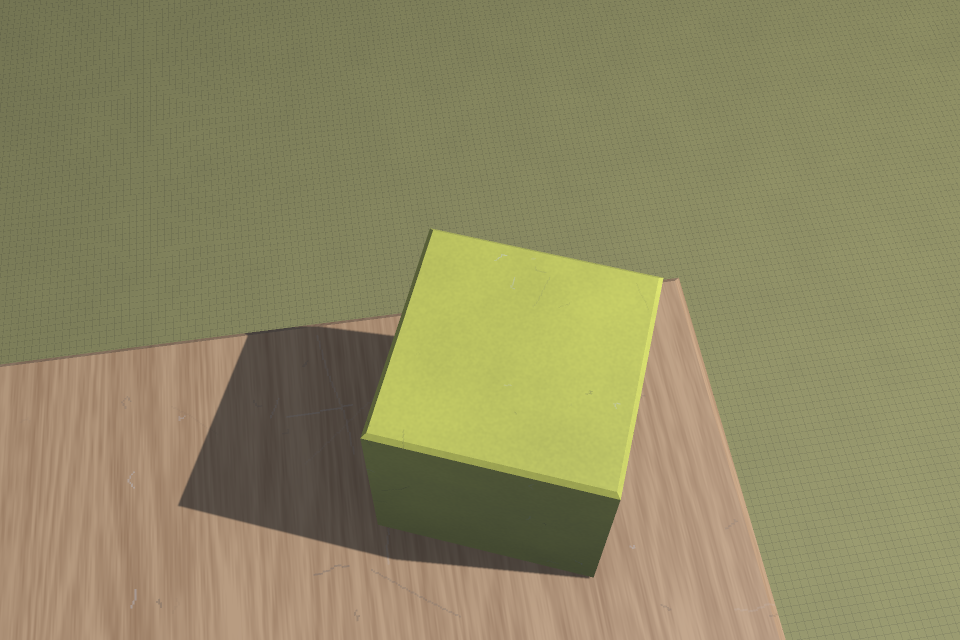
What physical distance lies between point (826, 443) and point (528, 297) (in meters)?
1.016

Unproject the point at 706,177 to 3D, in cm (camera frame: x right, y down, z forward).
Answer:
(28.3, -17.8, 134.8)

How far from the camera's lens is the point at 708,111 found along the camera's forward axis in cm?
140.3

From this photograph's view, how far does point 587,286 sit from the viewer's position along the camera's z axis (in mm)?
231

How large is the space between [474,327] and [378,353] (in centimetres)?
6.2

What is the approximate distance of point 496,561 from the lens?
25.4 centimetres

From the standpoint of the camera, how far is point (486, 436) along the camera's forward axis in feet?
0.699

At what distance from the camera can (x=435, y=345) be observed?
22.3 centimetres

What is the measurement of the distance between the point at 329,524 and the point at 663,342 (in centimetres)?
9.8

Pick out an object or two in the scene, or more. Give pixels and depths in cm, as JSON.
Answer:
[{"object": "block", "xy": [510, 401], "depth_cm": 21.7}]

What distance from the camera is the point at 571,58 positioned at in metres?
1.447

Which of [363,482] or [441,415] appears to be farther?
[363,482]

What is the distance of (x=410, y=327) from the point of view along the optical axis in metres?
0.225

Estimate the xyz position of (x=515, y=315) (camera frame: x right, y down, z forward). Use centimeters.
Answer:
(0.7, -0.1, 22.7)

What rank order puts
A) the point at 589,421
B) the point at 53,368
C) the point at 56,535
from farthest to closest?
the point at 53,368
the point at 56,535
the point at 589,421

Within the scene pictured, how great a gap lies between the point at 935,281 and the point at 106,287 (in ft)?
3.197

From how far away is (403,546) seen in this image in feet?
0.839

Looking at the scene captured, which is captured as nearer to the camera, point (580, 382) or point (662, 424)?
point (580, 382)
